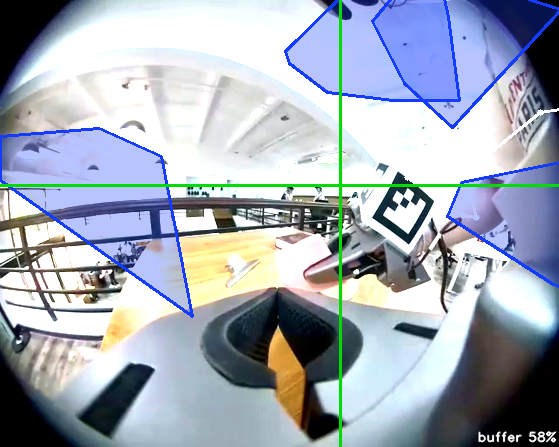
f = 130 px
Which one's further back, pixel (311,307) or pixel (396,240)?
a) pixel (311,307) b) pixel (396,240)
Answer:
b
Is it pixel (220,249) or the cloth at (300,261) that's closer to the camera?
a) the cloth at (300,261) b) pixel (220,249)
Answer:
a
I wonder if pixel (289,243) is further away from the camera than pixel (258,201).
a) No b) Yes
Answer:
a
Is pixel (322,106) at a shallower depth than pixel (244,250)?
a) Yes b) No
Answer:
b
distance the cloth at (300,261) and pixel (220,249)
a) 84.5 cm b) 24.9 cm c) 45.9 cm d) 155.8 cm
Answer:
c
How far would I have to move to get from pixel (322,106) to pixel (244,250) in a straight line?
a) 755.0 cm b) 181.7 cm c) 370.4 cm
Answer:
b
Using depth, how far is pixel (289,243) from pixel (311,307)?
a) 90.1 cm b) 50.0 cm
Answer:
b
